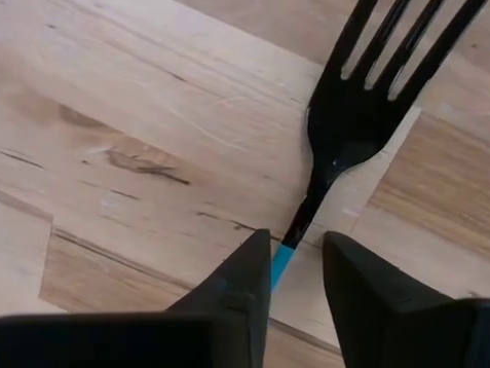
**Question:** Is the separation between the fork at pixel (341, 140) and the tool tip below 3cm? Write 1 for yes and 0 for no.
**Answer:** 0

